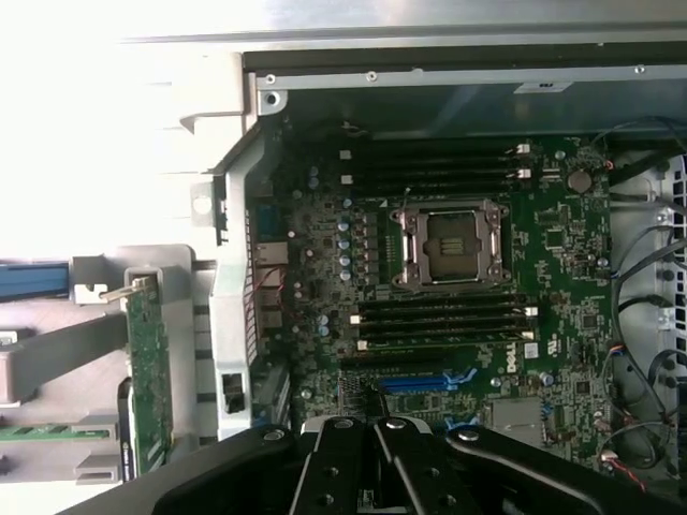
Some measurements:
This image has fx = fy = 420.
Tell which is farther away: the CPU socket at x=449, y=248 or the surface at x=354, y=53. Answer in a sentence. That would be the CPU socket at x=449, y=248.
Guess how far the surface at x=176, y=488 is from the lens. Use centimeters. Tell me briefly. 7.9 cm from the camera.
Need depth of the surface at x=557, y=251 from the camera. Use centimeters. Tell me briefly. Maybe 36.5 cm.
From the camera, how far is the surface at x=620, y=408? Use centimeters. Tell me briefly. About 37.0 cm from the camera.
Check: the surface at x=116, y=279 nearer than 60 cm to camera? True or false? True.
Tell me the distance from the viewpoint to the surface at x=581, y=17. Use centimeters. Tell me briefly. 37.1 cm from the camera.
What depth would a depth sensor at the camera report for the surface at x=478, y=153? Use centimeters. Tell me briefly. Somewhere near 35.8 cm.
